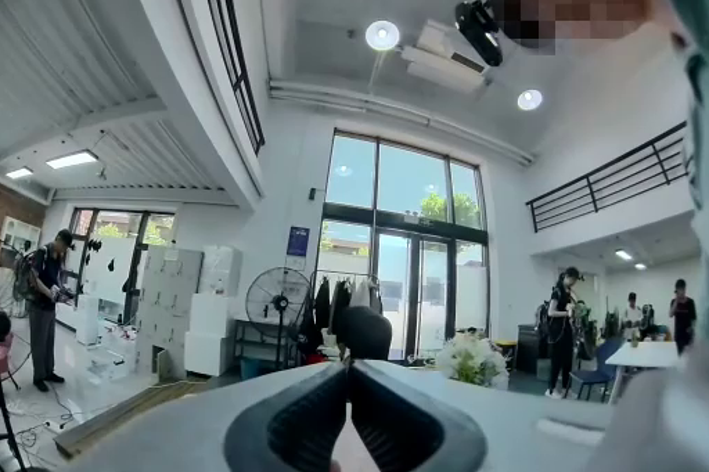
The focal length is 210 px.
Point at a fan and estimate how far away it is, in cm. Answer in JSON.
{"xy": [277, 296], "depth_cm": 226.1}
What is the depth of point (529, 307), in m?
3.60
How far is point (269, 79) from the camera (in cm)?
290.5
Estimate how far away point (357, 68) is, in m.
3.31
